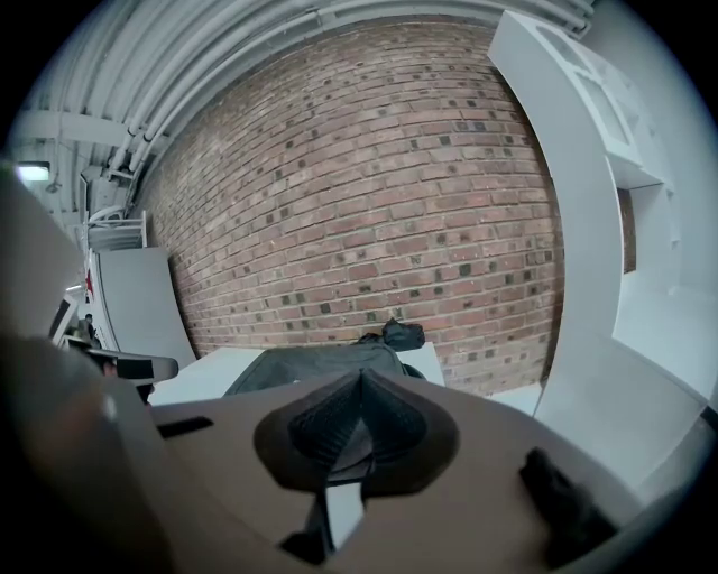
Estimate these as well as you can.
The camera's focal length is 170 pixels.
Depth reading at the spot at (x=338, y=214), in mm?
583 millimeters

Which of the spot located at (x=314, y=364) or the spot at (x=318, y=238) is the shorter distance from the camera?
the spot located at (x=314, y=364)

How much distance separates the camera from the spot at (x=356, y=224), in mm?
579 millimeters

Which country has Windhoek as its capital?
Windhoek is the capital of Namibia.

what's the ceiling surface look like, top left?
ridged, in parallel lines

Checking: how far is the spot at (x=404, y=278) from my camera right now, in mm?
586 millimeters

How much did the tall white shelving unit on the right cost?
Can't tell the price of the shelving unit from a photo.

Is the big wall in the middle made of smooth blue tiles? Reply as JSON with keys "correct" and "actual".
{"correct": false, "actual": "reddish-brown brick"}

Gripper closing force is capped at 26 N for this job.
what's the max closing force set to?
26 N

